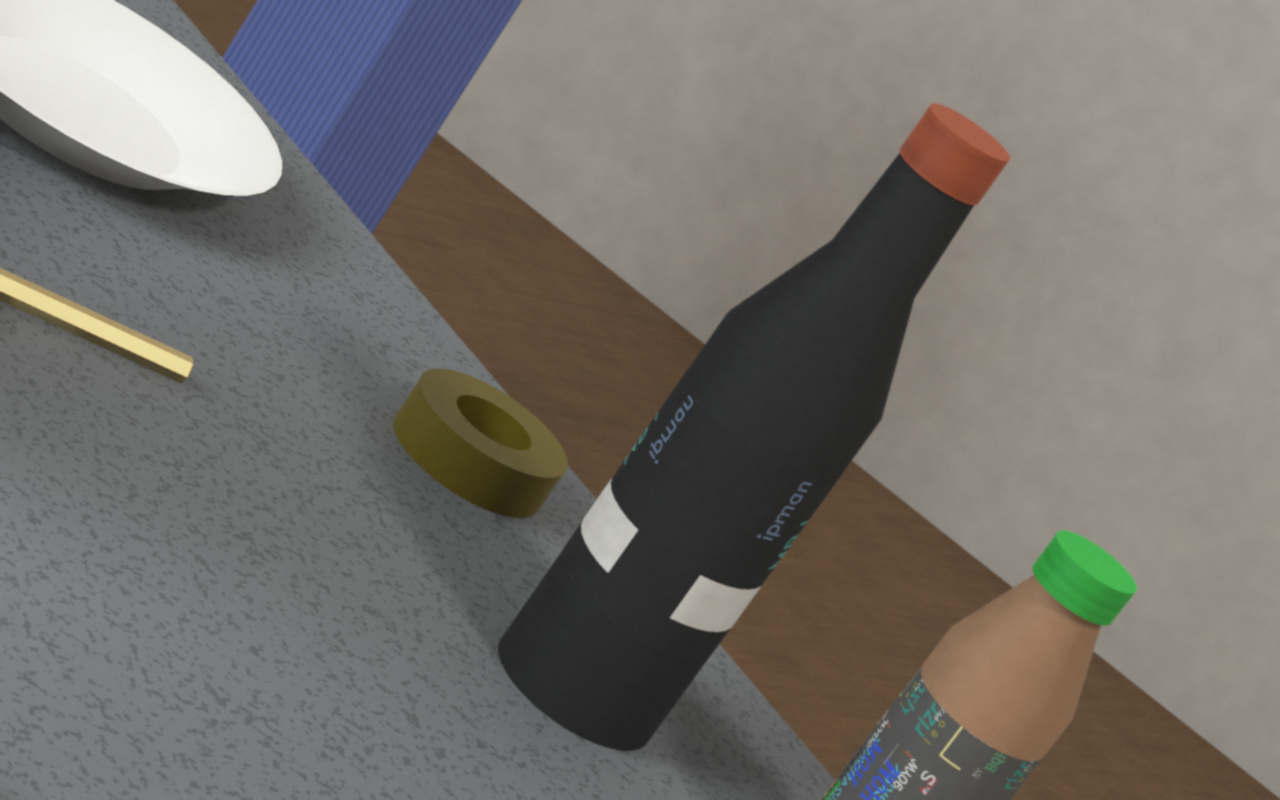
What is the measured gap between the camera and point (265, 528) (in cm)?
108.1

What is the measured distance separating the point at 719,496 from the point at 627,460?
0.135ft

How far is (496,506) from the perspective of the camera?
1.195 m

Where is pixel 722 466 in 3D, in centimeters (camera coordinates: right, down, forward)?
(2.6, 2.1, 105.0)

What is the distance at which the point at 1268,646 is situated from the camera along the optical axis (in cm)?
404.1

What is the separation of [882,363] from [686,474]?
0.071 metres

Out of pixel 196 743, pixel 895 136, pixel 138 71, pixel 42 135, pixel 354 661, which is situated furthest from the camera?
pixel 895 136

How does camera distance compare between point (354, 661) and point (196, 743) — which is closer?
point (196, 743)

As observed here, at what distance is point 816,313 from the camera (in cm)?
104.1

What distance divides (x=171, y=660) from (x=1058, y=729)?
27.3cm

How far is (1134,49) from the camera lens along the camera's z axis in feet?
13.098

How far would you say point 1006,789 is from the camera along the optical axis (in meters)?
1.038

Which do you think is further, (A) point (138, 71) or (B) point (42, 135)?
(A) point (138, 71)

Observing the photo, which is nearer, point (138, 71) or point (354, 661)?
point (354, 661)

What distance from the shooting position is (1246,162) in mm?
3965

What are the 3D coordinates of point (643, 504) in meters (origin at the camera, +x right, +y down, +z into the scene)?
(0.001, 0.033, 1.064)

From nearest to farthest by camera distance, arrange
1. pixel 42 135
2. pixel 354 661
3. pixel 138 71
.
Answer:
pixel 354 661
pixel 42 135
pixel 138 71

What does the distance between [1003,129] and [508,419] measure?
2.896 m

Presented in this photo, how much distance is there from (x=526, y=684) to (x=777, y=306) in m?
0.151

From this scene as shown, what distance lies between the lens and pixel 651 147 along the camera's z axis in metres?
4.227

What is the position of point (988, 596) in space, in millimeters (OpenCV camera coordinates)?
(424, 239, 4065)

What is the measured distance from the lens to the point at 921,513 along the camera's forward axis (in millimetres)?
4172

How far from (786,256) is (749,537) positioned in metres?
3.136
